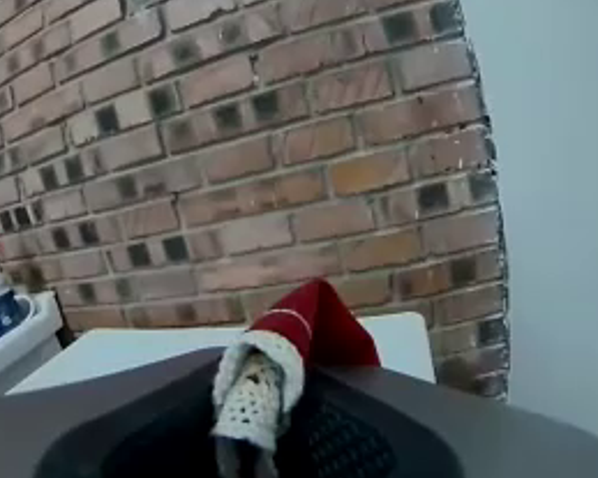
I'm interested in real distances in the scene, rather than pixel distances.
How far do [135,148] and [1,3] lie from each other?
46.2 centimetres

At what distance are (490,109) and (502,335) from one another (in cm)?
35.9

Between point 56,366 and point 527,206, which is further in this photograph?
point 56,366

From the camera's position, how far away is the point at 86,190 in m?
0.559

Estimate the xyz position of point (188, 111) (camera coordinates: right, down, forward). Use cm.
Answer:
(-17.0, -19.3, 49.3)

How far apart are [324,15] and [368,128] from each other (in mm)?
171

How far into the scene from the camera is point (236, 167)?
0.509m

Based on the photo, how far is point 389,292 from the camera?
0.544 m

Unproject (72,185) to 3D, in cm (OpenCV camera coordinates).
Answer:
(-41.7, -8.8, 56.1)

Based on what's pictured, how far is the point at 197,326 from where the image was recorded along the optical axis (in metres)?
0.614

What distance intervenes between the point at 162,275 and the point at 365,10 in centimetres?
53.7

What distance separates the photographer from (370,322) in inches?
19.21

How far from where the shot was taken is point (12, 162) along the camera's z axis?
1.852 ft

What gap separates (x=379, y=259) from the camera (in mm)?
528

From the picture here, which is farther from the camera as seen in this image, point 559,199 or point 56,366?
point 56,366

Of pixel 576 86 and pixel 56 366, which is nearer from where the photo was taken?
pixel 576 86

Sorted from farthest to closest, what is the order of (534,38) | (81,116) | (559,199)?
(81,116)
(559,199)
(534,38)

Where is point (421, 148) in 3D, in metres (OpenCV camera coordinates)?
(0.173, -0.122, 0.468)

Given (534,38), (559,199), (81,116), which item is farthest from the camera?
(81,116)

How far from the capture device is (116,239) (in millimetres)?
582

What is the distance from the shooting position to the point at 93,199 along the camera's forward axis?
1.846ft

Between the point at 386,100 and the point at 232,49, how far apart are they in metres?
0.236

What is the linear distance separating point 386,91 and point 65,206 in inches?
23.58
